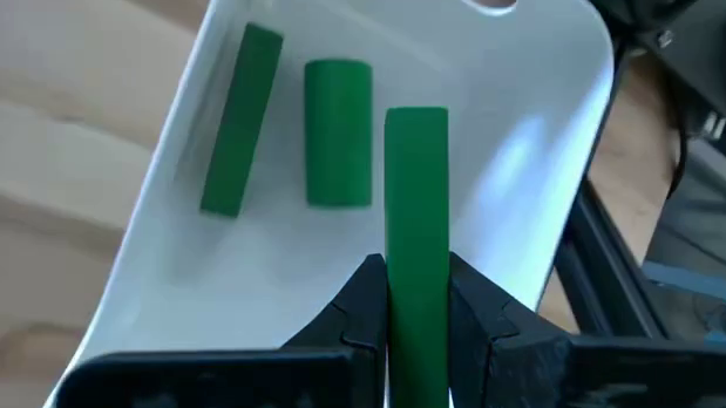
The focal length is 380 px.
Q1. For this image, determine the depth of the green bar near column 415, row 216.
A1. The green bar near column 415, row 216 appears at a camera distance of 8.1 centimeters.

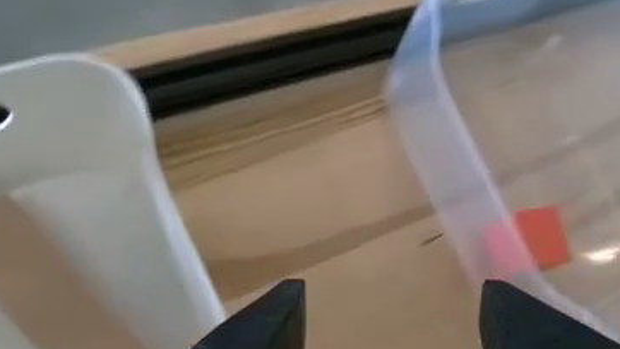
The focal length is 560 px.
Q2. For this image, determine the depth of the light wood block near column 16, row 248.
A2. The light wood block near column 16, row 248 appears at a camera distance of 23.9 centimeters.

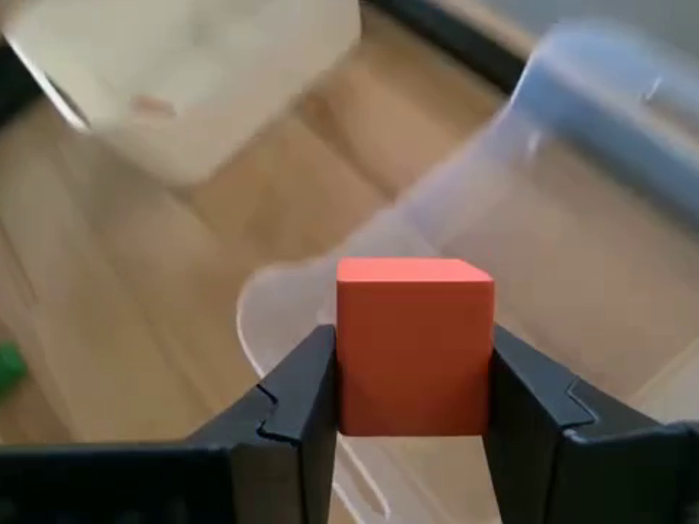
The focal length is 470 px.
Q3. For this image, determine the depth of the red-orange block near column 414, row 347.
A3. The red-orange block near column 414, row 347 appears at a camera distance of 8.6 centimeters.

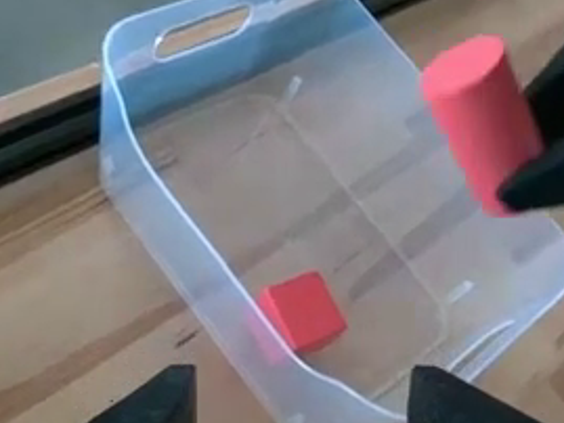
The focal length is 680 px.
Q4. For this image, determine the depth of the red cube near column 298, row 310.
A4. The red cube near column 298, row 310 appears at a camera distance of 29.7 centimeters.

